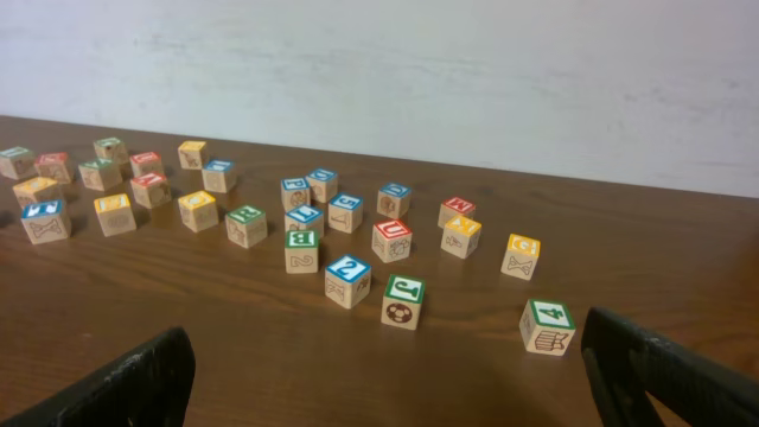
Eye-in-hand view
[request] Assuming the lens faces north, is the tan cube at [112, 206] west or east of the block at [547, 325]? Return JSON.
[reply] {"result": "west"}
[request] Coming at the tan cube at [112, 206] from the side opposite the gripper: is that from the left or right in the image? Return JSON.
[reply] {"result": "left"}
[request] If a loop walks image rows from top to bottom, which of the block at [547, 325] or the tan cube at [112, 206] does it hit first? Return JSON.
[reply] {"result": "the tan cube"}
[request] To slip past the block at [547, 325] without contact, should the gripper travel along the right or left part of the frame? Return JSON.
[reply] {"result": "left"}
